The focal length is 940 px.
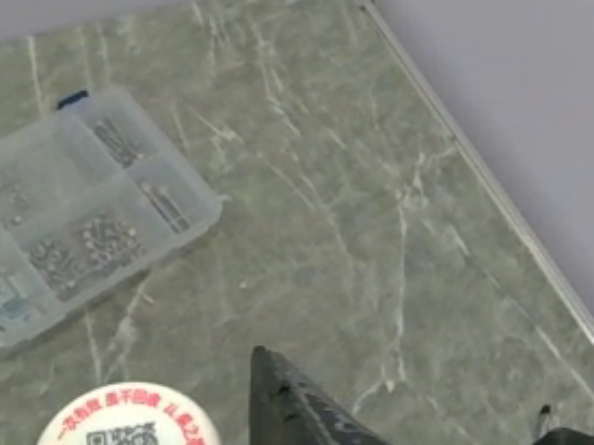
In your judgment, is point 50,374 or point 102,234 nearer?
point 50,374

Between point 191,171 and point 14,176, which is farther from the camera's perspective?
point 191,171

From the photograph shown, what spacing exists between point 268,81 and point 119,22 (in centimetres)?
14.1

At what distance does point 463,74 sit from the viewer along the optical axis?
92.5 centimetres

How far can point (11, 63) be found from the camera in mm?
745

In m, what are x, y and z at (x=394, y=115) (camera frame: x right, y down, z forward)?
(0.083, -0.096, 0.876)

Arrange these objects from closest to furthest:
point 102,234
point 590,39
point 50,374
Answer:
point 50,374
point 102,234
point 590,39

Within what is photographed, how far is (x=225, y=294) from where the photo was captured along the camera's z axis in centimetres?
71.1

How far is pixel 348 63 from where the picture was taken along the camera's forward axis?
0.890 metres

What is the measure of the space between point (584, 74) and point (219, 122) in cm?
30.5

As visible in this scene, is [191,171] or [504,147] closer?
[191,171]

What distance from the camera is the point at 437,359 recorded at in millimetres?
755

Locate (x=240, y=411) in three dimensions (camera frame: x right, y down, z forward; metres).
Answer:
(-0.042, 0.135, 0.667)

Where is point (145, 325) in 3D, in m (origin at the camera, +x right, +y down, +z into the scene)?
(-0.112, 0.075, 0.671)

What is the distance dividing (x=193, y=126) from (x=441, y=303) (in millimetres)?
250

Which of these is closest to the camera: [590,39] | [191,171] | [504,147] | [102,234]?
[102,234]

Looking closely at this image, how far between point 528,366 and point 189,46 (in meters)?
0.392

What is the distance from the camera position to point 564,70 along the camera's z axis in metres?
0.840

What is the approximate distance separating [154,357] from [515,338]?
309 millimetres

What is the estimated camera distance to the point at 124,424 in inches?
5.42

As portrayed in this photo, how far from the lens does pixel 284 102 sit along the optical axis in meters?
0.835

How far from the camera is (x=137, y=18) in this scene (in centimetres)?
81.9

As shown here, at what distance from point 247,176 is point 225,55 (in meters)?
0.128
